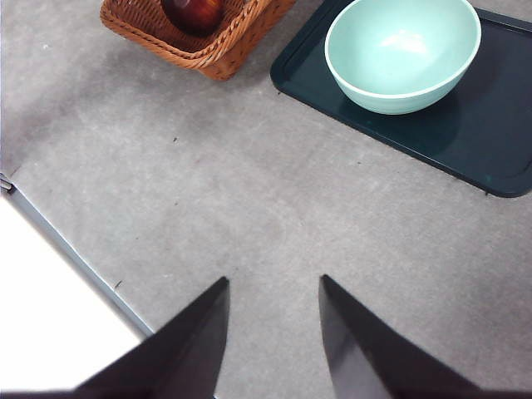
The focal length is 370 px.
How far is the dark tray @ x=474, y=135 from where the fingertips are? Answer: 0.266 metres
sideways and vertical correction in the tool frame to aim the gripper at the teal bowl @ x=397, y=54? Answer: 0.121 metres to the right and 0.070 metres up
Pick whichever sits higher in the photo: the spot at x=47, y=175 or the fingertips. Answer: the spot at x=47, y=175
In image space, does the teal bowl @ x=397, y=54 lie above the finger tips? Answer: yes
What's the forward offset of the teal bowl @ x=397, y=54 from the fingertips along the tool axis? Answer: 0.286 metres
